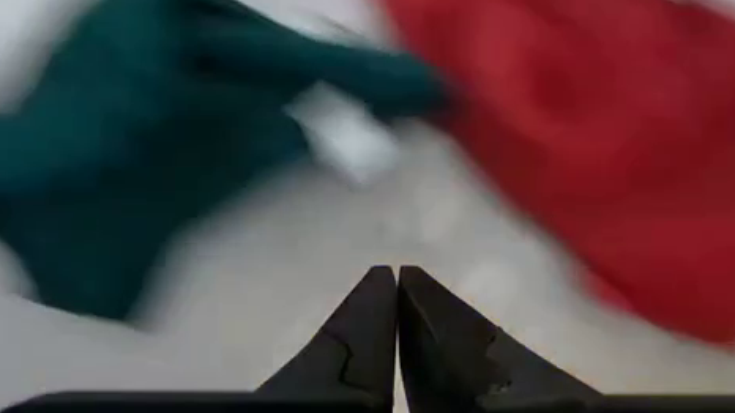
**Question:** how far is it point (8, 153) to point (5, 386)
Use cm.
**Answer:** 12.8

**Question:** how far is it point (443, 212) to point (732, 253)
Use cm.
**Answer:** 13.0

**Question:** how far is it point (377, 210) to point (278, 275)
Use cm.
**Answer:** 6.2

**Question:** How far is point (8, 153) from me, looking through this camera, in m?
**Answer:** 0.220

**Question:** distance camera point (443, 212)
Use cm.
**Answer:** 27.1

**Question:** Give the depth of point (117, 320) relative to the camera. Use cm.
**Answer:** 24.7

